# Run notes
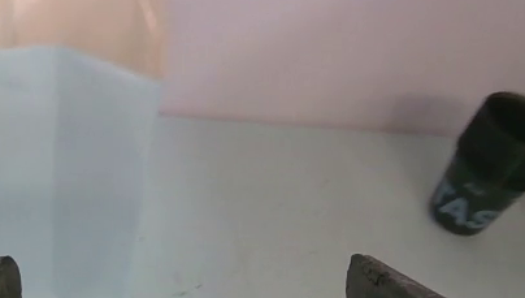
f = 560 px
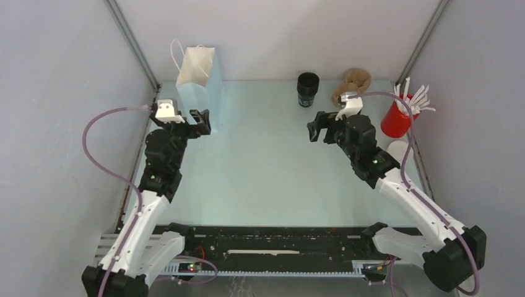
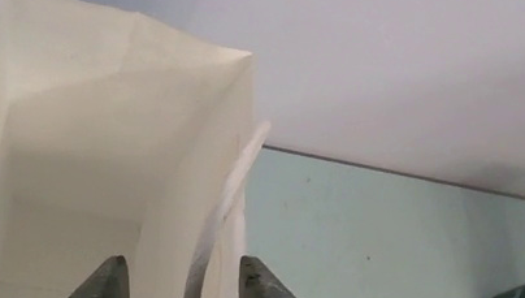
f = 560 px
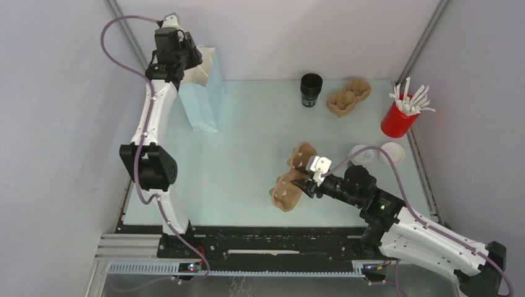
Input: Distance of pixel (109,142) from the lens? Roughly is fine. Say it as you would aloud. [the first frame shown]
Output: Thirty centimetres
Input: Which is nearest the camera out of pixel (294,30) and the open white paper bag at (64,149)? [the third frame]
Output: The open white paper bag at (64,149)
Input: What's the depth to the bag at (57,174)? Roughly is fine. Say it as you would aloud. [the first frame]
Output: Thirty-one centimetres
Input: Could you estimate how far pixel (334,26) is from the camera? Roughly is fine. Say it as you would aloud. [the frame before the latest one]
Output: Forty centimetres
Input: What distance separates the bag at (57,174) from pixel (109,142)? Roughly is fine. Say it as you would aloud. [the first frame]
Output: Four centimetres
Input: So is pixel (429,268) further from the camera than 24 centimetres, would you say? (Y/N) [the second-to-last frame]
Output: Y
